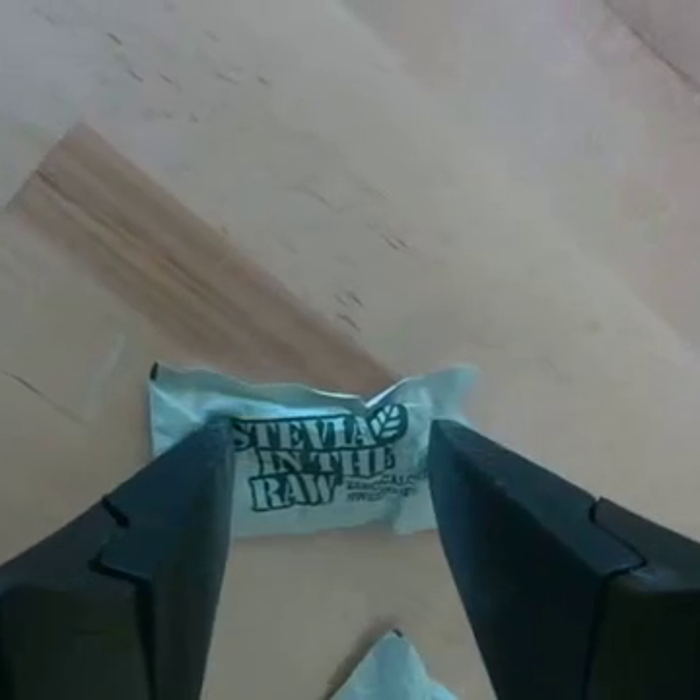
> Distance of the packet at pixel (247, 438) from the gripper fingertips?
1.7 cm.
